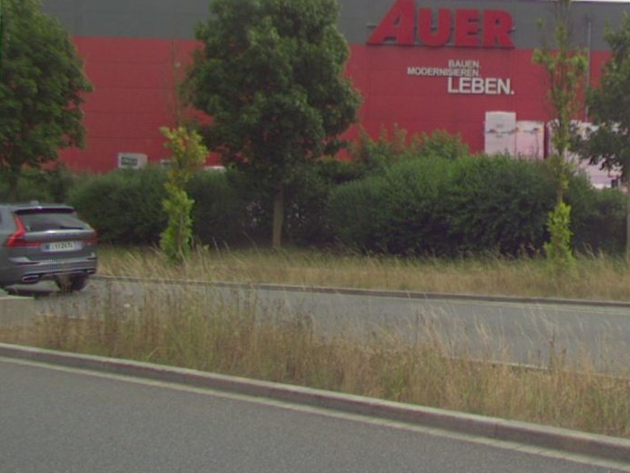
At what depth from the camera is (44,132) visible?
112 ft

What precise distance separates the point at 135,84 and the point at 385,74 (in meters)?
11.7

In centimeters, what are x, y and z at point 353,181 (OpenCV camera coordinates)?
(131, -179, 3076)

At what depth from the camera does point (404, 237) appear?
83.6ft

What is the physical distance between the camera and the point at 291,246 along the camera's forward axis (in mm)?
31301

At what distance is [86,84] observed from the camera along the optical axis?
36612 millimetres

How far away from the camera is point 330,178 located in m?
31.4

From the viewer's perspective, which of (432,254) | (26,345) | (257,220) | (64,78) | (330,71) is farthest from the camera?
(64,78)

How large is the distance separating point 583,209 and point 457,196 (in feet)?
11.3

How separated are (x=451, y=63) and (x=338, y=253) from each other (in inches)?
648

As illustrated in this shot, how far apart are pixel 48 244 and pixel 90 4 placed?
3231cm

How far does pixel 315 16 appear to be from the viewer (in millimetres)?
28497

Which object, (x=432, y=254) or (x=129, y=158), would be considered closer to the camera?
(x=432, y=254)

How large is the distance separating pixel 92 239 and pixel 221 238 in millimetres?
15012

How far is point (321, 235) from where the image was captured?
32.6 m

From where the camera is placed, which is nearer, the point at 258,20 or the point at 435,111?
the point at 258,20

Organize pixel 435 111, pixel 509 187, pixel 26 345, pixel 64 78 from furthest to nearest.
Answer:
pixel 435 111
pixel 64 78
pixel 509 187
pixel 26 345

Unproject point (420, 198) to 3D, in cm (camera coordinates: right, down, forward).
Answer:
(287, -98, 2479)

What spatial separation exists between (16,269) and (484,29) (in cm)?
3008

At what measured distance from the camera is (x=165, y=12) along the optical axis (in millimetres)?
44968

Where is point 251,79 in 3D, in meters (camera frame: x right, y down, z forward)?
(-1.75, -4.48, 27.43)

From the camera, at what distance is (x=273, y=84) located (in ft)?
90.0

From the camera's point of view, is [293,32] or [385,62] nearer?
[293,32]
